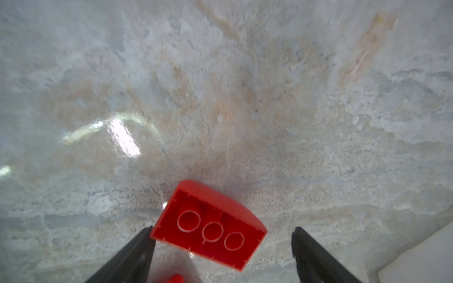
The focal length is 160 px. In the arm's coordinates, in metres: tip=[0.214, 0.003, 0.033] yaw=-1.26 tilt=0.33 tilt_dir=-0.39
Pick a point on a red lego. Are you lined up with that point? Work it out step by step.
Red lego: pixel (216, 223)
Spot straight below the gripper: (223, 232)
Offset right in the image ~ -0.005 m
Offset up in the image ~ 0.011 m
Image right, in the arm's axes = (cos(yaw), sin(yaw)) = (cos(-1.26), sin(-1.26)) = (0.306, -0.952)
Image up, in the arm's axes = (-sin(yaw), cos(yaw)) = (0.952, 0.306)
Move = offset right * image right + offset up * image up = -0.005 * (0.306, -0.952) + 0.011 * (0.952, 0.306) = (0.009, 0.008) m
New position = tip + move = (0.214, 0.003) + (0.009, 0.008) = (0.223, 0.011) m
Length of the move = sqrt(0.009**2 + 0.008**2) = 0.012 m
Lined up (within 0.02 m)? 0.012 < 0.02, so yes
